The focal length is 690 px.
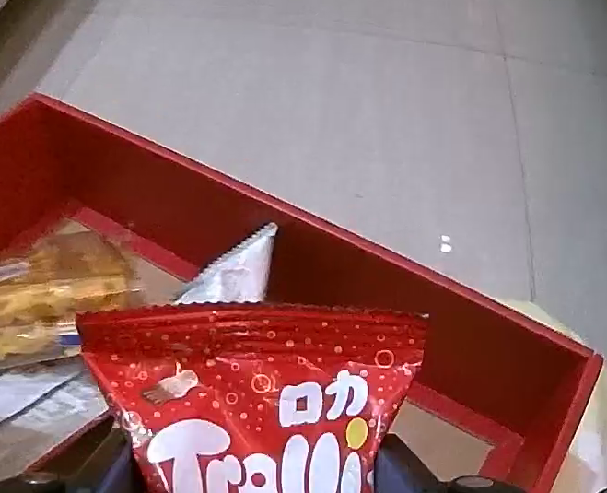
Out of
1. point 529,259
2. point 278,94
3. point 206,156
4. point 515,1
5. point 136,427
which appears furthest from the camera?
point 515,1

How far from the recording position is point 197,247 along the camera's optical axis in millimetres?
315

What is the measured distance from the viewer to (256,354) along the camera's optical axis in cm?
13.5

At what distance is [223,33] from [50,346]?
790 mm

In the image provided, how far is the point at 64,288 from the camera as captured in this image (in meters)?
0.247

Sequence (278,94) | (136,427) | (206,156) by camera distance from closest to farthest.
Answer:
(136,427) → (206,156) → (278,94)

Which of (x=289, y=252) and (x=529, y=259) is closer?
(x=289, y=252)

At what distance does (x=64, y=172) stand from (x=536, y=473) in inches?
10.49

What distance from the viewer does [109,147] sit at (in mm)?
304

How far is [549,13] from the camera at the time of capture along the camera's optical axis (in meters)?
1.063

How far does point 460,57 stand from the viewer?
946 mm

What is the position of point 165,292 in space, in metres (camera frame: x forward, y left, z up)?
(0.318, 0.065, -0.021)

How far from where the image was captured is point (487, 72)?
3.041 ft

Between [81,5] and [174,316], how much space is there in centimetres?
100.9

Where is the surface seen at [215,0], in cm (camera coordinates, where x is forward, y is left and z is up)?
(102.0, 13.3, 38.6)

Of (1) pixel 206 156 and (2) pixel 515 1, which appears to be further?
(2) pixel 515 1

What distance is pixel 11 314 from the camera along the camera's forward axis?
24.0 cm

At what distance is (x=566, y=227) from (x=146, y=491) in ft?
2.292

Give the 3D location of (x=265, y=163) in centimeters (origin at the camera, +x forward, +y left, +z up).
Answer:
(77.9, 4.2, 9.5)

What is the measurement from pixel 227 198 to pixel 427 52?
747 millimetres

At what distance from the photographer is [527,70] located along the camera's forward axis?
938mm

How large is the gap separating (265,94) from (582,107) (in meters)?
0.438

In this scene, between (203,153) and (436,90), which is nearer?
(203,153)
